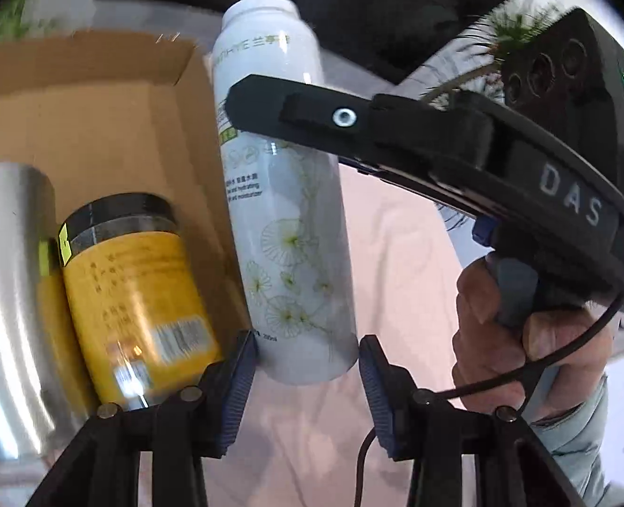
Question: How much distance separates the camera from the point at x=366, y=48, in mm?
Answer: 704

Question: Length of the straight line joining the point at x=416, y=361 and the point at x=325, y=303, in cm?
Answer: 31.6

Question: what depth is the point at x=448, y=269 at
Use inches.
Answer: 20.7

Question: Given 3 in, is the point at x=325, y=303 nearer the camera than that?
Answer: no

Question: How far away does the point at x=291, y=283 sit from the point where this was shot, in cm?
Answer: 10.4

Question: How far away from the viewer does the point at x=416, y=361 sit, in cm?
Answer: 36.1

